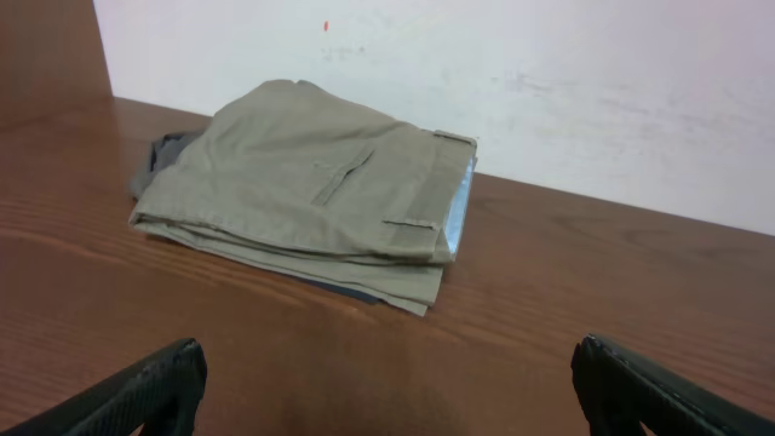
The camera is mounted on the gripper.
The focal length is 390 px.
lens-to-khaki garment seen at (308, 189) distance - 369 mm.
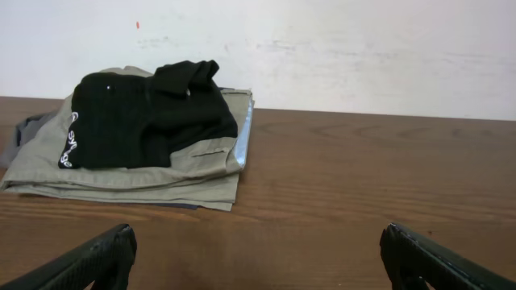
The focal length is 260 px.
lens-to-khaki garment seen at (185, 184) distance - 321 mm.
